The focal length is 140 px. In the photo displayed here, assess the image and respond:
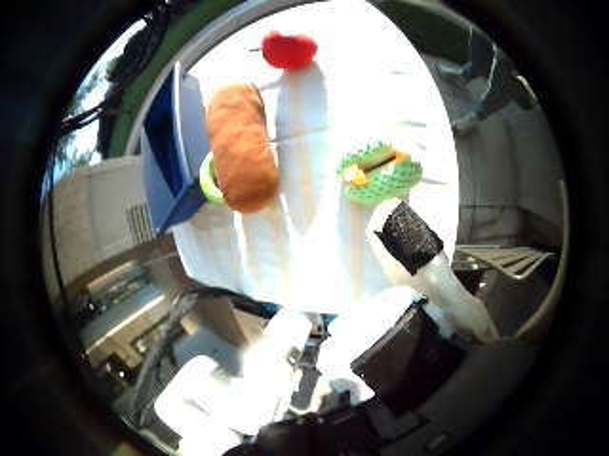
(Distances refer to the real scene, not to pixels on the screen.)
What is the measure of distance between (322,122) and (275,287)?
317 mm

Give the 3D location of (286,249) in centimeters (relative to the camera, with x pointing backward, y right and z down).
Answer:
(-25.6, -3.1, 4.5)

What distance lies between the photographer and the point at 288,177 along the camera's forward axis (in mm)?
221

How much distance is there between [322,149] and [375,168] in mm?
86

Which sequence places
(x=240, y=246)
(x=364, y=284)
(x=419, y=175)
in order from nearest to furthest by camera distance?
(x=419, y=175)
(x=364, y=284)
(x=240, y=246)

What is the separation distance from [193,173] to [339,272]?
27.6 centimetres

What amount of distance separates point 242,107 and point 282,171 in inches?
4.42

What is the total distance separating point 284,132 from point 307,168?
0.234 ft

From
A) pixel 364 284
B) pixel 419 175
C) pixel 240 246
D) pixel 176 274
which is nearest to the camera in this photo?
pixel 419 175

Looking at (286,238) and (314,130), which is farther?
(286,238)

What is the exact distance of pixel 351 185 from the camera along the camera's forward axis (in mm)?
156

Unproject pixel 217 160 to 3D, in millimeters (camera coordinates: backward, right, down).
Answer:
(-159, -110, -82)

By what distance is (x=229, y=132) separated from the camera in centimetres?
14.7

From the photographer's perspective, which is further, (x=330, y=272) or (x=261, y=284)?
(x=261, y=284)

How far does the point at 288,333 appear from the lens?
0.259m

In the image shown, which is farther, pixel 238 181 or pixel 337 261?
pixel 337 261

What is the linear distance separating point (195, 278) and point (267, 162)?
51.1cm

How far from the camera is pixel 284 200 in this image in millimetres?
233

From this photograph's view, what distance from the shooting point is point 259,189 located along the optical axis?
0.168 m

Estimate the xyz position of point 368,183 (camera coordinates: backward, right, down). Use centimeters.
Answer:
(-14.3, 6.8, -4.4)

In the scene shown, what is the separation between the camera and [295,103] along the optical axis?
0.184m

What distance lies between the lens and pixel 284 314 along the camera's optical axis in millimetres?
304

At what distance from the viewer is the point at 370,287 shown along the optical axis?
0.217m
